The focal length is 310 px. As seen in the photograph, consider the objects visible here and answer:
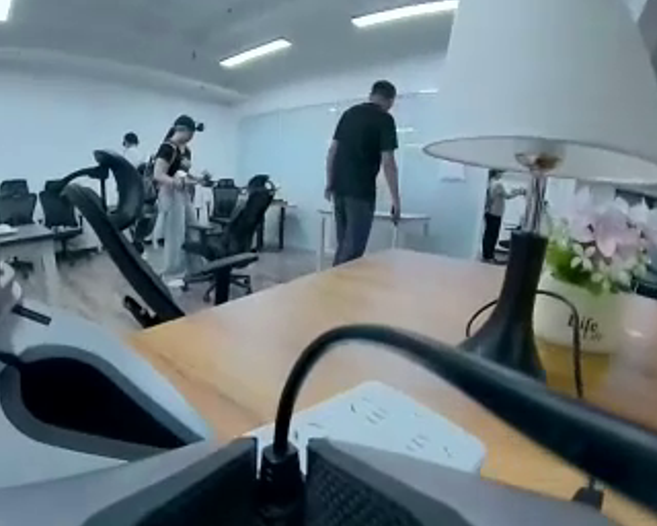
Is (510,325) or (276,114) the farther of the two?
(276,114)

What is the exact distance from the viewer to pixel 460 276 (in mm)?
653

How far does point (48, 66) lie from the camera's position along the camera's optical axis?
9.280ft

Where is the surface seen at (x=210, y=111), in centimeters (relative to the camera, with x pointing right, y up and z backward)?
(-200.6, 270.8, -496.8)

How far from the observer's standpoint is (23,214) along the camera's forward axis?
2.37 meters

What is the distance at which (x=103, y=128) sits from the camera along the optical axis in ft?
11.96

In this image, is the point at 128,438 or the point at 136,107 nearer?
the point at 128,438

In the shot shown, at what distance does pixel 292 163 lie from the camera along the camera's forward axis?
4.96 meters

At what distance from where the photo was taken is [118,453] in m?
0.07

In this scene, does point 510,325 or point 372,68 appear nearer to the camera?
point 510,325

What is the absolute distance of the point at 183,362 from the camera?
0.26 metres

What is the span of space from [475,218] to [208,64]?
15.422ft

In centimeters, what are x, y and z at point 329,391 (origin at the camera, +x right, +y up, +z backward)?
(0.3, -10.4, -24.0)

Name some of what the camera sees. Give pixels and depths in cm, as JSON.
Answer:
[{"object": "black plug", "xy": [276, 504], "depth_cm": 9.0}]

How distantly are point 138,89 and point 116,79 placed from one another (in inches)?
15.16

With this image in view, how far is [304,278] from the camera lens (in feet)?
1.86

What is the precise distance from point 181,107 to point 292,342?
5544mm

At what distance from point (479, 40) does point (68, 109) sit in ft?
16.81
